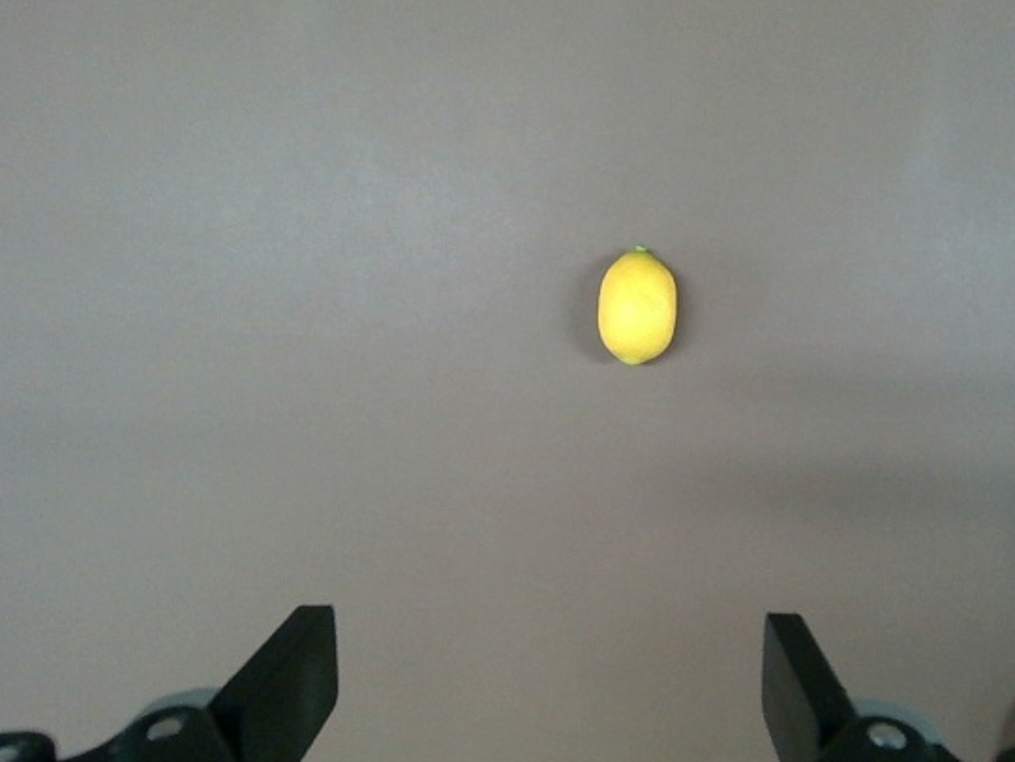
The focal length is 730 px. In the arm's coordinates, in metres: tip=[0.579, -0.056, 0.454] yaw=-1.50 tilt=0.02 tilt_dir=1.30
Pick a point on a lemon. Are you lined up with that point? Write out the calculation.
Lemon: pixel (638, 299)
Going straight down, the gripper lands at: (594, 403)
Error right in the image ≈ 0.036 m
Error up in the image ≈ 0.087 m
Image right, in the arm's axes = (cos(yaw), sin(yaw)) = (cos(-1.50), sin(-1.50)) = (0.071, -0.997)
Image up, in the arm's axes = (-sin(yaw), cos(yaw)) = (0.997, 0.071)
Move = error right · image right + error up · image up = 0.036 · (0.071, -0.997) + 0.087 · (0.997, 0.071) = (0.089, -0.030) m
New position = tip + move = (0.579, -0.056) + (0.089, -0.030) = (0.668, -0.086) m
Distance to move = √(0.089² + (-0.030)²) = 0.094 m
Lined up (within 0.02 m)? 0.094 ≥ 0.02, so no
